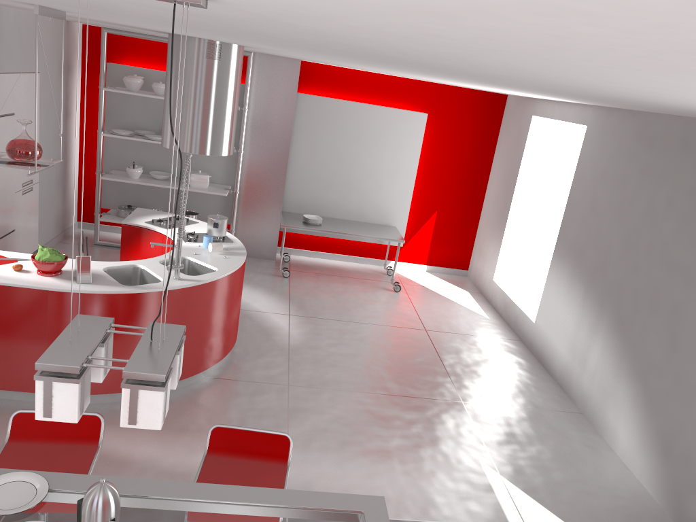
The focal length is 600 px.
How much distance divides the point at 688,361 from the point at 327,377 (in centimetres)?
275

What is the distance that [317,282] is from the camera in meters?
7.54

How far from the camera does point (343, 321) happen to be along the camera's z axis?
6463 millimetres

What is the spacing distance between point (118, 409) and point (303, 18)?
359cm

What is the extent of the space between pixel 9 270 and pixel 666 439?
15.4 feet

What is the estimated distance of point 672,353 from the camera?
14.0 feet

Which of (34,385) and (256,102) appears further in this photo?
(256,102)

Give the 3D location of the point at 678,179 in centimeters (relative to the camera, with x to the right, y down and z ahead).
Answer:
(243, -60, 443)

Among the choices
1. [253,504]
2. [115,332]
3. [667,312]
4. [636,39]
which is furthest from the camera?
[667,312]

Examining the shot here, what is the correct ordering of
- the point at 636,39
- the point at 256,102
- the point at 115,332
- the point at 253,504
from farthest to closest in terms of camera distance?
the point at 256,102 → the point at 253,504 → the point at 115,332 → the point at 636,39

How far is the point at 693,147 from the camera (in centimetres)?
431

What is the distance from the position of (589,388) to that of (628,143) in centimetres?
213

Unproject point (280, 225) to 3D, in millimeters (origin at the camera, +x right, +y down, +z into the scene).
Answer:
(-817, -423, 7278)

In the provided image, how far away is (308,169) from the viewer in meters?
7.86

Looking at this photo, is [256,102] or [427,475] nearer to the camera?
[427,475]

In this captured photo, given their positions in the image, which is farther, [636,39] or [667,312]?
[667,312]

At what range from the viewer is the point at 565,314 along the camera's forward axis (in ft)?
19.1

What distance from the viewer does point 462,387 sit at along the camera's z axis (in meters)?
5.45

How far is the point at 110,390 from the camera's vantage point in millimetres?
4277

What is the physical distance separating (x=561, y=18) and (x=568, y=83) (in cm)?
188

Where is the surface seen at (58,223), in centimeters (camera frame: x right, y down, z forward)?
(-356, -46, 740)

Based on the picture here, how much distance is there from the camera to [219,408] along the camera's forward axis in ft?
14.7

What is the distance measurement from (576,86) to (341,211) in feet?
18.1
